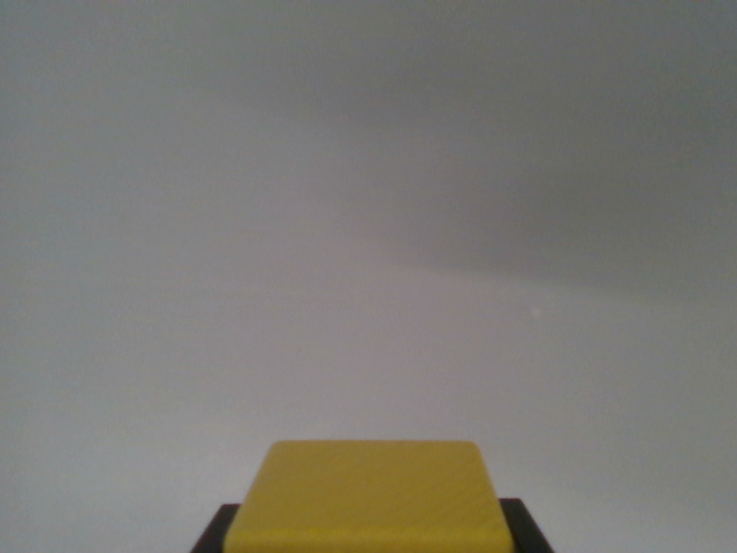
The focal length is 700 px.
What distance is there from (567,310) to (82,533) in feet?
0.744

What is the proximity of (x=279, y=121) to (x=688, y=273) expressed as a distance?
0.172m

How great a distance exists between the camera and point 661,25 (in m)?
0.269

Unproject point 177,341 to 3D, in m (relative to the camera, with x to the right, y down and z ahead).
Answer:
(-0.082, 0.024, 0.296)

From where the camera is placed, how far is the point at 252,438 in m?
0.298

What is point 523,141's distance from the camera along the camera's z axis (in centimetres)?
27.7

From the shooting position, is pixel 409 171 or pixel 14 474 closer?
pixel 409 171

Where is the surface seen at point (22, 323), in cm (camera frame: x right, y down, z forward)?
(-14.8, 1.6, 29.9)

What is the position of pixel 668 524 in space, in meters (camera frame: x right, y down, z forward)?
(0.119, 0.097, 0.287)

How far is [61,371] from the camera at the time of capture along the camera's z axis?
0.301 meters

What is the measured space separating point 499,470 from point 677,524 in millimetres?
74

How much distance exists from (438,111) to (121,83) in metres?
0.128

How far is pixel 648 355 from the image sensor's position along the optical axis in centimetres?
28.2

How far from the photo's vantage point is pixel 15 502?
1.009ft

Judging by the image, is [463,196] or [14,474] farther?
[14,474]

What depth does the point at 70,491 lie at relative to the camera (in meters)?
0.306

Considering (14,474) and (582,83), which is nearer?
(582,83)

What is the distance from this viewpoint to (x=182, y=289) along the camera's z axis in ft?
0.965

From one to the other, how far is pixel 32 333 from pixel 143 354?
4.8 cm

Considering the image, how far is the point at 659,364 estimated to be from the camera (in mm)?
282

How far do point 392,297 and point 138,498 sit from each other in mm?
139
